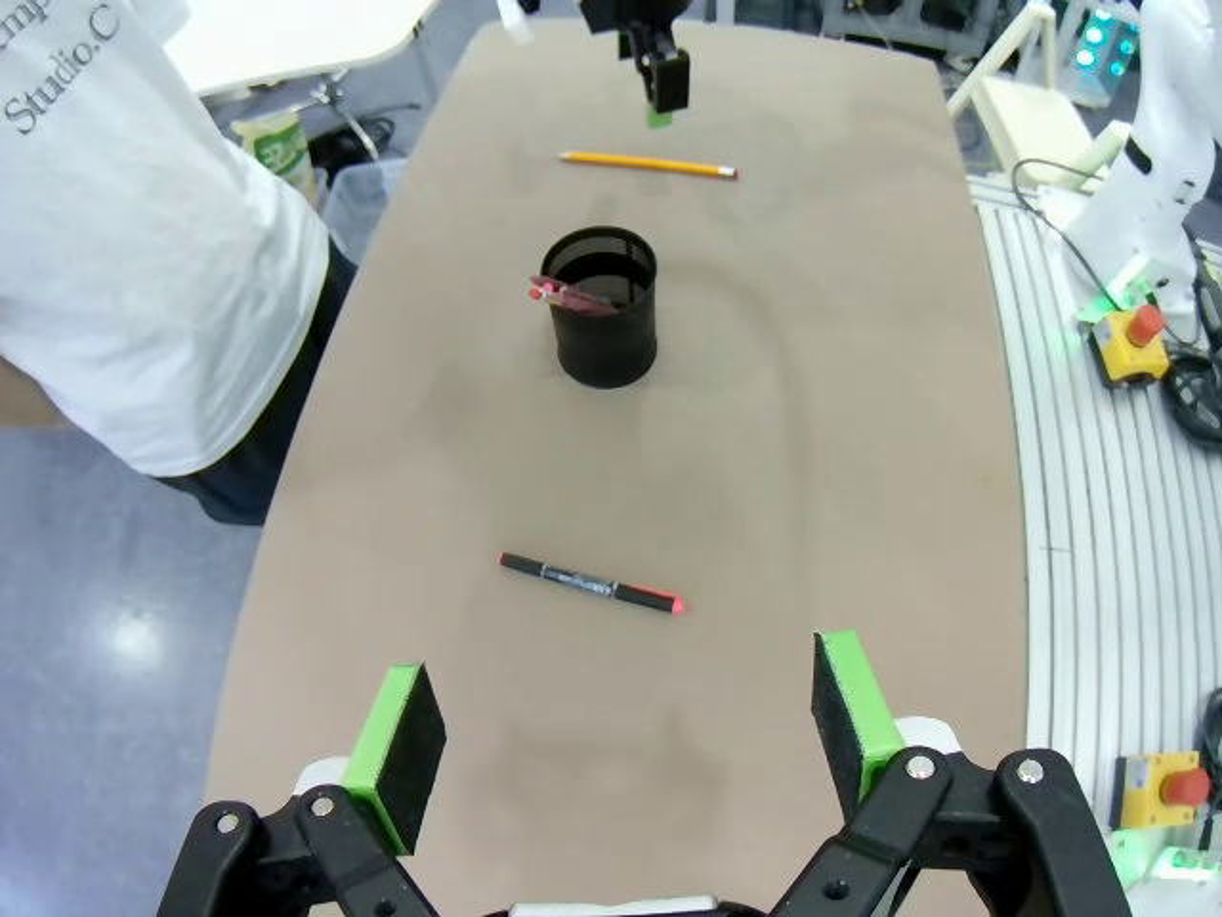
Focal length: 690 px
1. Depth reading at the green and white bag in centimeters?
About 150.3 centimetres from the camera.
